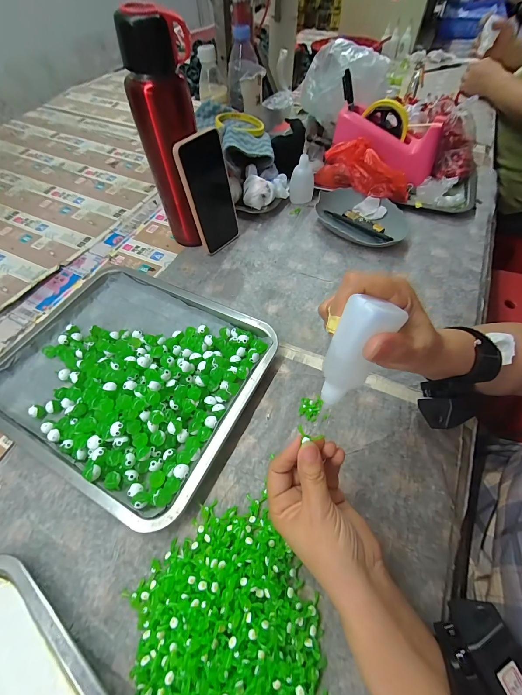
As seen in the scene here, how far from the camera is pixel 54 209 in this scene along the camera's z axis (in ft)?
1.870

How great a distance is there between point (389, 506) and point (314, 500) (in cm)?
11.8

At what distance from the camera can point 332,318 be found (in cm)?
19.0

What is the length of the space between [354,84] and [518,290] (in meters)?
0.666

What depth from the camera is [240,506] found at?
0.284 m

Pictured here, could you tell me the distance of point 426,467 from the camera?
296 millimetres

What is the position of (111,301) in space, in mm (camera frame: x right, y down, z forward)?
(-227, -71, 433)

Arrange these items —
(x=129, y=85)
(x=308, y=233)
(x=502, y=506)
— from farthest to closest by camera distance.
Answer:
(x=308, y=233) → (x=129, y=85) → (x=502, y=506)

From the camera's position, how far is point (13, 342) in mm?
402

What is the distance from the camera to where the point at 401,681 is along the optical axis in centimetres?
17.7

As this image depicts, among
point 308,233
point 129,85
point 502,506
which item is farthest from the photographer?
point 308,233

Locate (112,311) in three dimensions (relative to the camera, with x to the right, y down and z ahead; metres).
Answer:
(-0.221, -0.053, 0.422)

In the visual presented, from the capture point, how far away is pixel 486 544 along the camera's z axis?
29.3 centimetres

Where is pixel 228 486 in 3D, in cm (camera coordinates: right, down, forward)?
(-3.4, 14.4, 29.5)

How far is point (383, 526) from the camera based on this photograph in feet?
0.888

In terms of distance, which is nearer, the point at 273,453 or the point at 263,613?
the point at 263,613

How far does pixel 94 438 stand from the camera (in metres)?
0.301

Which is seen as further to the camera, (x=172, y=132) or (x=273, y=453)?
(x=172, y=132)

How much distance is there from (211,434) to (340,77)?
621mm

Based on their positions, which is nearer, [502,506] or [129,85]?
[502,506]

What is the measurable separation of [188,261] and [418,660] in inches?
20.10

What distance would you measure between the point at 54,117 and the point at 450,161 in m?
1.010

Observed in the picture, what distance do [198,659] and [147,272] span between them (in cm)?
46.3
